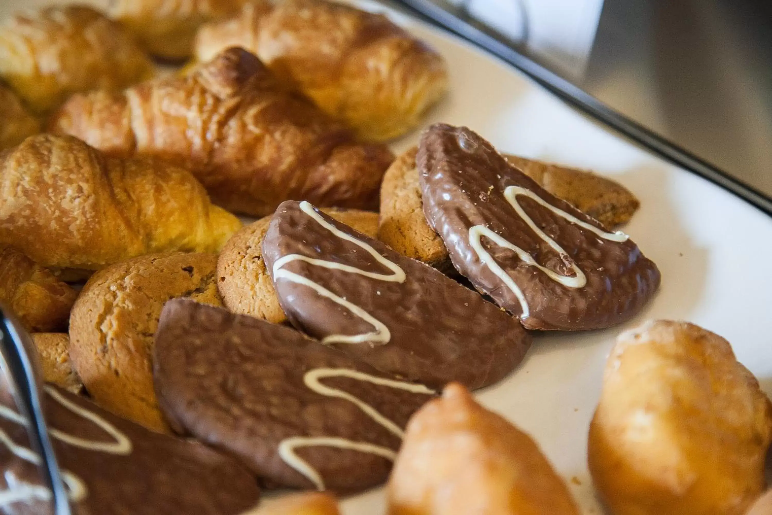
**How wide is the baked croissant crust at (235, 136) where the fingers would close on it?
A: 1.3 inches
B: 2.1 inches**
B

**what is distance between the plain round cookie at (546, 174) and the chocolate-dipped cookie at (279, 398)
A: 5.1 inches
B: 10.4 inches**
A

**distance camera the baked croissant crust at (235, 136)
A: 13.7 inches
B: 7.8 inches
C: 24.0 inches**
A

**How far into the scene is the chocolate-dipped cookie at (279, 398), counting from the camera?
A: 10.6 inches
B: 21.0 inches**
A

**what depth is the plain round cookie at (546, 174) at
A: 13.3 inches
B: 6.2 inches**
A

